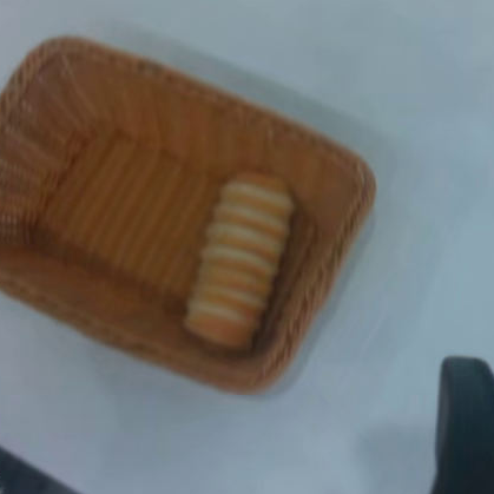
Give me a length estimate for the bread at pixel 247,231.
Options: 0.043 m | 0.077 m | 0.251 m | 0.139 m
0.139 m
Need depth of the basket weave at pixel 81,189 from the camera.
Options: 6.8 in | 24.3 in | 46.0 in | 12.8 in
24.3 in
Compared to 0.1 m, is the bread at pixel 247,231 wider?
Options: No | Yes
No
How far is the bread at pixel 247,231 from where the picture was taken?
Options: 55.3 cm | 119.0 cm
55.3 cm
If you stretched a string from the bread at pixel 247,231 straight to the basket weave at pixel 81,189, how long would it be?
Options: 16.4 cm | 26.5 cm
16.4 cm
